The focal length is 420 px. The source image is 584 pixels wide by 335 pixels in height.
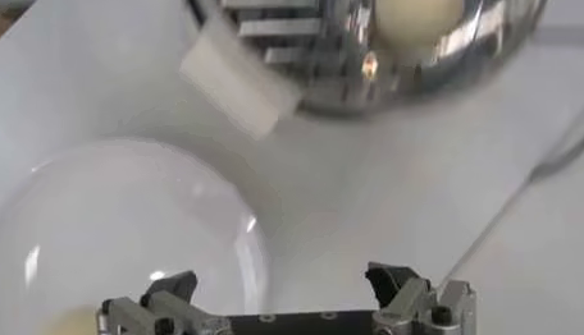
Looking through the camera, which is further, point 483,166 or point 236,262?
point 483,166

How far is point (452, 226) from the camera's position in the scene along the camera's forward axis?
58.4cm

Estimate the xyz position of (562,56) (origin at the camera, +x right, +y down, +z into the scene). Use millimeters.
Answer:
(366, -150, 601)

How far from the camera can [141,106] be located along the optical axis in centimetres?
46.7

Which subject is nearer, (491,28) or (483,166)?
(491,28)

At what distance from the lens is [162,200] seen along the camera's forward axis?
0.470 meters

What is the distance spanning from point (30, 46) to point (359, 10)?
0.340 meters

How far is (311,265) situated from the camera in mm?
534

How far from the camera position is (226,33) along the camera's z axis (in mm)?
294

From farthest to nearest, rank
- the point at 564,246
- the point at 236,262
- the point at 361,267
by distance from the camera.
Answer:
the point at 564,246
the point at 361,267
the point at 236,262

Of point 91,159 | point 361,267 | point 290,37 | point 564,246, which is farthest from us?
point 564,246

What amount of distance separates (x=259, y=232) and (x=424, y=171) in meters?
0.237

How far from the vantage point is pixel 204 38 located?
293mm

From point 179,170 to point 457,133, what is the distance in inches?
14.41

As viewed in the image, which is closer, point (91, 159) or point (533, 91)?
point (91, 159)

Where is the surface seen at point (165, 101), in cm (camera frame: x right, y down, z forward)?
(-14.4, -7.5, 47.4)

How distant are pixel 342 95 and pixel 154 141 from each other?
0.217m

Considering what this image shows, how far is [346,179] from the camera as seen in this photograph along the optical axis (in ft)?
1.775

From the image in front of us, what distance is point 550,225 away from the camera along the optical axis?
616 mm

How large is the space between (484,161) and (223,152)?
354mm

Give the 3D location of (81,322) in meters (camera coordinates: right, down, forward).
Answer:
(-0.239, 0.176, 0.456)

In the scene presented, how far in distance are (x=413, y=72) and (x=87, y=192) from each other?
35.5cm

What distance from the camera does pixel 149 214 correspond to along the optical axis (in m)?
0.469
